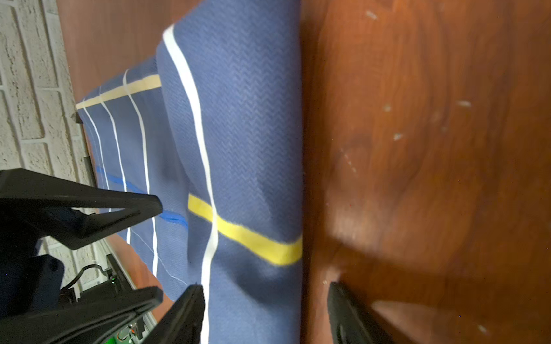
Input: Depth estimate for point column 423, row 170, please. Answer in a sentence.
Output: Relative to the camera, point column 423, row 170 sits at a depth of 7 cm.
Input: How far is point column 93, row 20 from where the picture was taken? Answer in a sentence.
Output: In camera coordinates, point column 93, row 20 has a depth of 26 cm.
Input: So how far away from us is point column 101, row 202 in this picture? Answer in a sentence.
Output: Seen from the camera, point column 101, row 202 lies at a depth of 14 cm.
Input: Range to point column 367, row 89? Answer in a sentence.
Output: The camera is separated from point column 367, row 89 by 7 cm.
Input: Tell me: point column 265, row 20 or point column 106, row 96, which is nearer the camera? Answer in a sentence.
Output: Point column 265, row 20 and point column 106, row 96 differ in depth, and the closer of them is point column 265, row 20.
Input: How far does the camera sit from point column 386, row 337? Tell me briefly.
Output: The depth of point column 386, row 337 is 7 cm.
Input: How far from point column 386, row 337 is point column 93, row 20? Answer in a sentence.
Output: Between point column 93, row 20 and point column 386, row 337, the distance is 38 cm.
